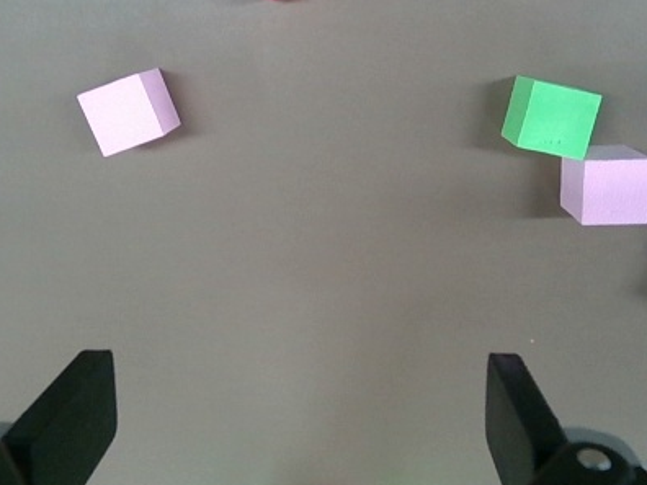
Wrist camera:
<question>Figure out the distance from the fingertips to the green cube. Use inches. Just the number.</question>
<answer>17.5</answer>
